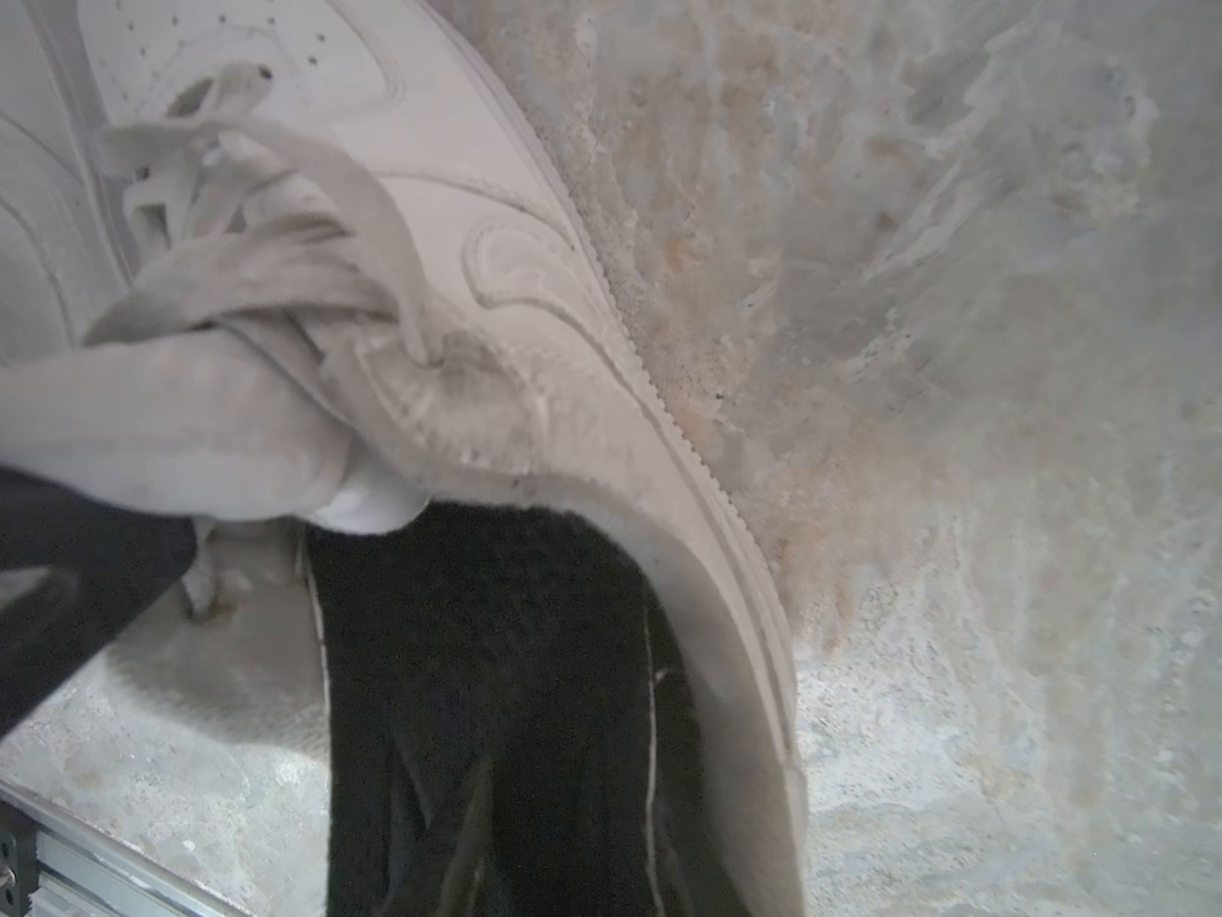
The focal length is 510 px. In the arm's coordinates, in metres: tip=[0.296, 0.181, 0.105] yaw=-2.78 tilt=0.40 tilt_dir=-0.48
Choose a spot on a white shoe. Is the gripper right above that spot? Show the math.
White shoe: pixel (273, 84)
Going straight down, the gripper lands at: (638, 593)
Offset right in the image ≈ -0.067 m
Offset up in the image ≈ 0.124 m
Image right, in the arm's axes = (cos(yaw), sin(yaw)) = (cos(-2.78), sin(-2.78)) = (-0.935, -0.354)
Image up, in the arm's axes = (-sin(yaw), cos(yaw)) = (0.354, -0.935)
Move = offset right * image right + offset up * image up = -0.067 * (-0.935, -0.354) + 0.124 * (0.354, -0.935) = (0.107, -0.092) m
Target = tip + move = (0.296, 0.181) + (0.107, -0.092) = (0.403, 0.089) m
Distance to move = sqrt(0.107^2 + (-0.092)^2) = 0.141 m
Lined up (within 0.02 m)? 0.141 >= 0.02, so no
